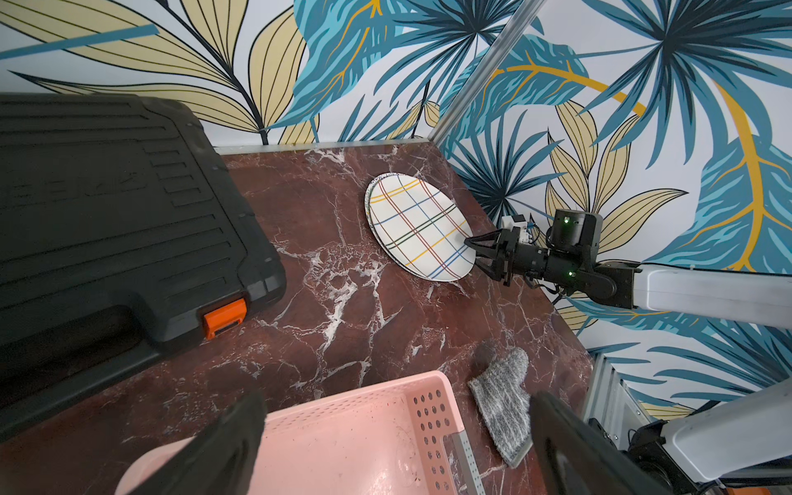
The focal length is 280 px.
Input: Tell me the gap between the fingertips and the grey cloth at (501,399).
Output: From the end effector fingertips to the grey cloth it is 0.417 m.
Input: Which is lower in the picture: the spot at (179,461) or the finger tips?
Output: The spot at (179,461) is lower in the picture.
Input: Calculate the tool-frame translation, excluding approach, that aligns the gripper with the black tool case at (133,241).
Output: The in-plane displacement from the gripper axis to the black tool case at (133,241) amounts to 0.235 m to the left and 0.021 m down.
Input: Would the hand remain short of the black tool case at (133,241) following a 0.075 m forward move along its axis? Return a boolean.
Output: True
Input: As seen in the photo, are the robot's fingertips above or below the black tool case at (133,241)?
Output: In the photo, the robot's fingertips are below the black tool case at (133,241).
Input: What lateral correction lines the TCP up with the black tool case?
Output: Relative to the jaws, the side-to-side position of the black tool case is 0.235 m to the left.
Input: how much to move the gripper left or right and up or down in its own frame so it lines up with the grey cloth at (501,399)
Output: To line the gripper up with the grey cloth at (501,399) in its own frame, it should move 0.167 m to the right and 0.309 m down.
